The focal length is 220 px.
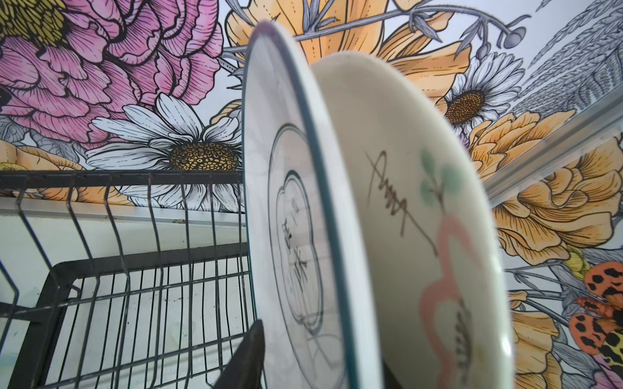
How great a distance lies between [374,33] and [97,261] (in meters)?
0.430

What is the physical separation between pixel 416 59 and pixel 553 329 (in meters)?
0.476

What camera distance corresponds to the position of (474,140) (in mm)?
366

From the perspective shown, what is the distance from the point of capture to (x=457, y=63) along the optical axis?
0.863ft

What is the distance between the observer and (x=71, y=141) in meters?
0.301

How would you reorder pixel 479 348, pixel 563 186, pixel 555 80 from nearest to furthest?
pixel 479 348 < pixel 555 80 < pixel 563 186

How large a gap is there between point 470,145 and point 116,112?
531 millimetres

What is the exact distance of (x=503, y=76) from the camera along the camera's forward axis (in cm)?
28.2

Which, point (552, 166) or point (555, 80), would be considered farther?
point (552, 166)

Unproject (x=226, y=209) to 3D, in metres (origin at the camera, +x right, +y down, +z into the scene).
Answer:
(-0.166, 0.007, 0.462)

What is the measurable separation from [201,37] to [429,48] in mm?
247

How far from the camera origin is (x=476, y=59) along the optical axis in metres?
0.261

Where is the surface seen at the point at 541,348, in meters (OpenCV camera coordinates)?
(0.418, 0.234, 0.383)

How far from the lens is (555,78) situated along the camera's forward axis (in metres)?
0.289

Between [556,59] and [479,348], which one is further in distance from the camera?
[556,59]

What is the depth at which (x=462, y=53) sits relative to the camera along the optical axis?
255mm

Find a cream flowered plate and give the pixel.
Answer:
[421,219]

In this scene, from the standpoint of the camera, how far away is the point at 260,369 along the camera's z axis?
8.2cm

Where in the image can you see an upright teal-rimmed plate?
[287, 202]
